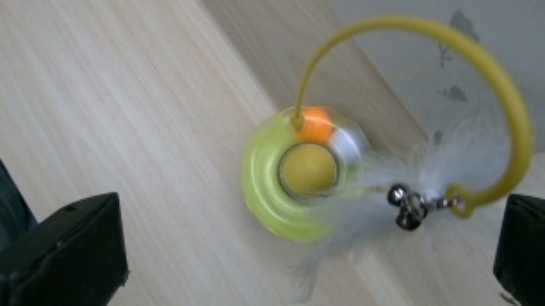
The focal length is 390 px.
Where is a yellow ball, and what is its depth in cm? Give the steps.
Pixel: (309, 168)
Edge pixels: (280, 170), (337, 170)
Apparent size = 337 - 280 = 57 px
Actual size: about 3.4 cm
Distance from the camera = focal length * actual size / apparent size = 390 * 3.4 / 57 = 23.3 cm
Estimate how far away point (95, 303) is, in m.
0.078
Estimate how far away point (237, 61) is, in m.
0.304
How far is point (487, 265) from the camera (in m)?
0.277
